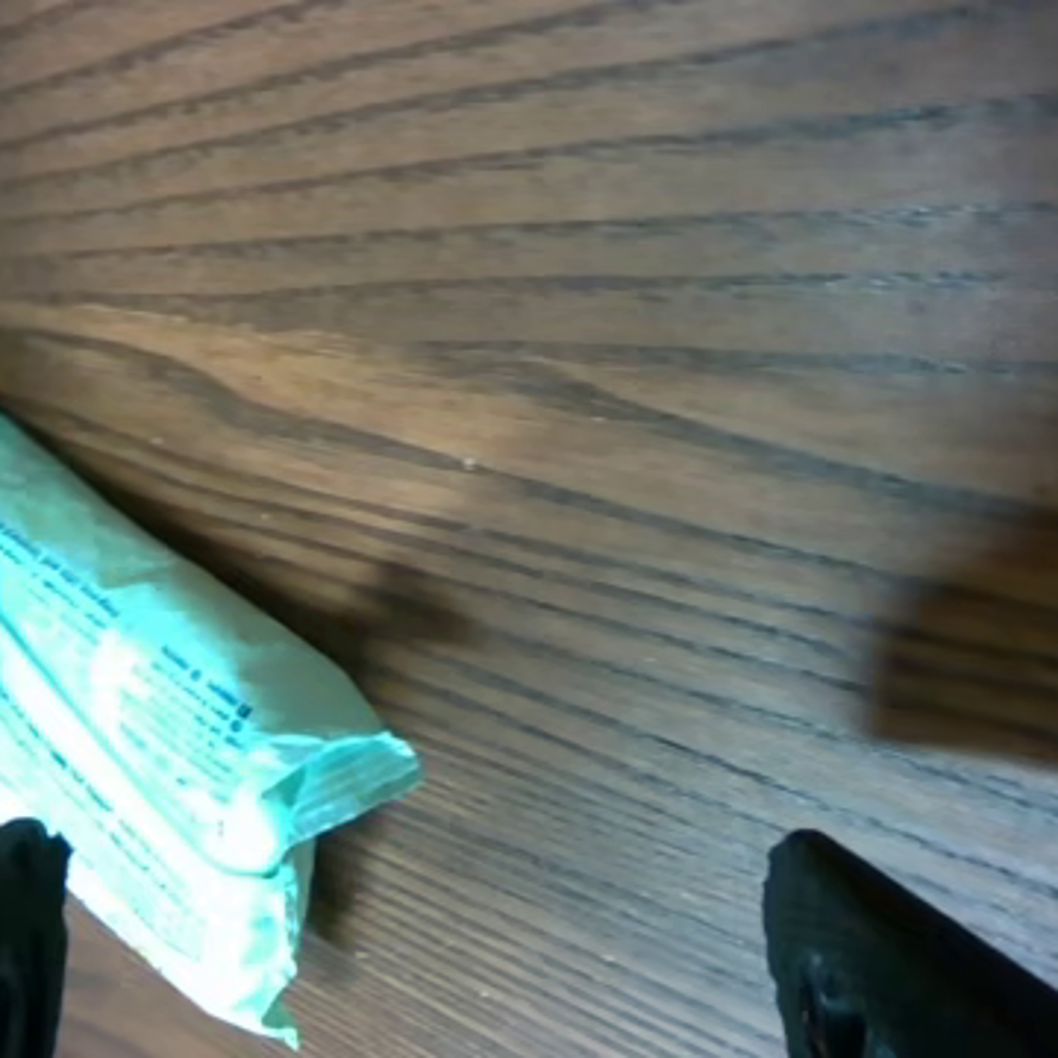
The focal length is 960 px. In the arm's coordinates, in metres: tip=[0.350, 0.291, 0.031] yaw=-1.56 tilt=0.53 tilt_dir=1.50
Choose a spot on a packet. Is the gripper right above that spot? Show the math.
Packet: at (127, 709)
Where the gripper would land: (589, 696)
Error right in the picture ≈ -0.060 m
Error up in the picture ≈ -0.008 m
Picture right, in the arm's axes = (cos(yaw), sin(yaw)) = (cos(-1.56), sin(-1.56)) = (0.011, -1.000)
Picture up, in the arm's axes = (-sin(yaw), cos(yaw)) = (1.000, 0.011)
Move = error right × picture right + error up × picture up = -0.060 × (0.011, -1.000) + (-0.008) × (1.000, 0.011) = (-0.009, 0.060) m
New position = tip + move = (0.350, 0.291) + (-0.009, 0.060) = (0.341, 0.351) m
Distance to move = √((-0.009)² + 0.060²) = 0.061 m
Lined up (within 0.02 m)? 0.061 ≥ 0.02, so no
